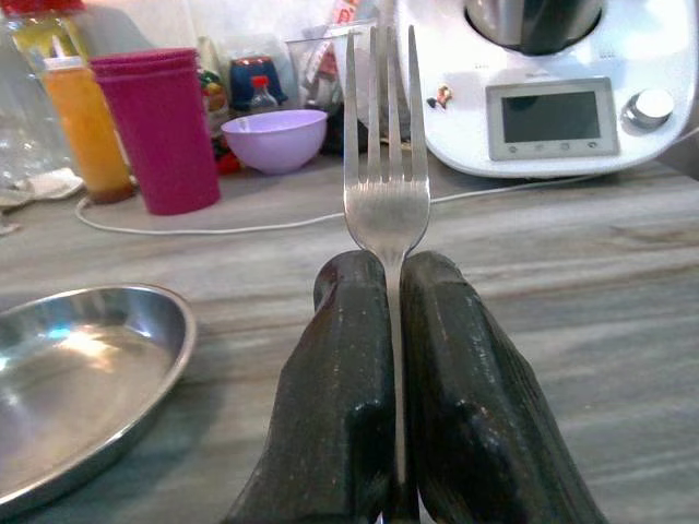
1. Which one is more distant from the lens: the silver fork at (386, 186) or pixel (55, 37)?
pixel (55, 37)
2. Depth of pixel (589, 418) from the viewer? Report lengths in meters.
0.190 m
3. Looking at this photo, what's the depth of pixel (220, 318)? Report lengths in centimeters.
28.7 cm
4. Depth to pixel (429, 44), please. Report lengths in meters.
0.480 m
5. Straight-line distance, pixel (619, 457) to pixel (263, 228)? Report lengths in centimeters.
32.4 cm
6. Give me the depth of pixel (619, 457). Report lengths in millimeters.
172 mm
